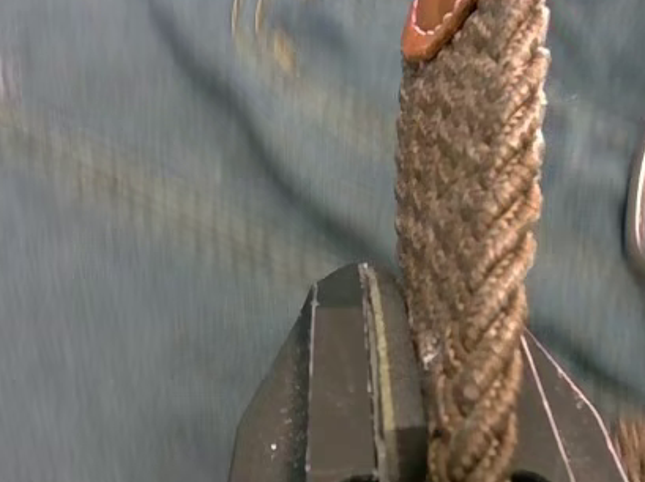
Operator: How far is the spot at (510, 219) from where the picture was taken?
Robot: 0.060 m.
Operator: How far is the spot at (500, 344) from me, looking through this camera?
Robot: 0.058 m.
Operator: Camera-to-spot at (387, 311) range?
Robot: 0.072 m.
Operator: What's the camera depth reading for the spot at (259, 444)?
Robot: 0.061 m.
Operator: What distance is there between the spot at (500, 344) and the spot at (30, 71)?
Robot: 0.194 m.
Operator: Which one is more distant from the lens: the spot at (459, 101) or the spot at (30, 71)?
Robot: The spot at (30, 71).
